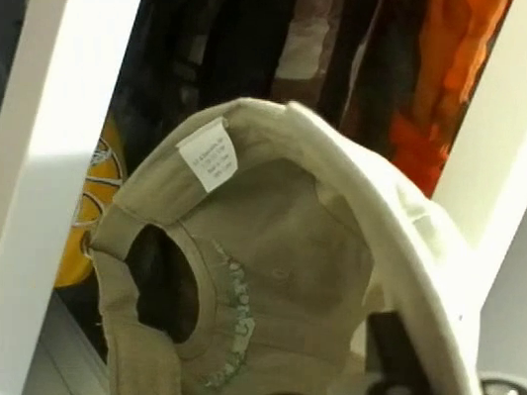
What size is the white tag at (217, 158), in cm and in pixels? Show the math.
Actual size ≈ 1.5 cm
Edges: (196, 129), (230, 177)
Apparent size = √((230 - 196)² + (177 - 129)²) = 59 px
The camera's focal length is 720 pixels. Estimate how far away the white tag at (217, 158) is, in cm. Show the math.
Distance from the camera = focal length · actual size / apparent size = 720 · 1.5 / 59 = 18.3 cm
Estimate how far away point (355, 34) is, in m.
0.429
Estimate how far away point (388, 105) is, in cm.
39.5
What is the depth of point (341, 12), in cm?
43.1
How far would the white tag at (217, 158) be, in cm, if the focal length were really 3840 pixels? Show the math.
Distance from the camera = focal length · actual size / apparent size = 3840 · 1.5 / 59 = 97.6 cm
